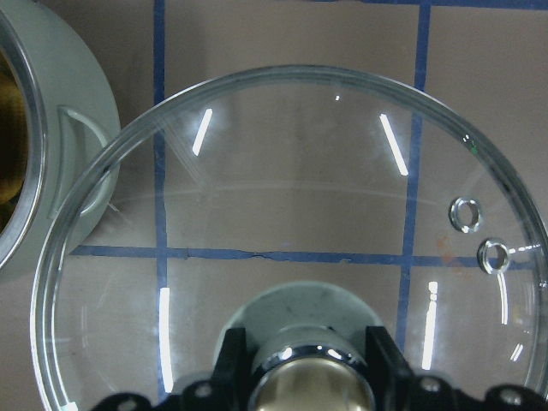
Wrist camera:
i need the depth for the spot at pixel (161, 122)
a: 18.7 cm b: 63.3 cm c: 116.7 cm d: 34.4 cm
a: 18.7 cm
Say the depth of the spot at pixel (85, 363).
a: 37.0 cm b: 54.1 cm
a: 37.0 cm
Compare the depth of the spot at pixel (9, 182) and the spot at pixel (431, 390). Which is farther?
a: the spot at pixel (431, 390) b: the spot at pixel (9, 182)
b: the spot at pixel (9, 182)
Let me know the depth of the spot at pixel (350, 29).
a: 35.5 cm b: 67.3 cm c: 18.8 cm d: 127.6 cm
a: 35.5 cm
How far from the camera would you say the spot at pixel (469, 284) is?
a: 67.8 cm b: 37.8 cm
b: 37.8 cm
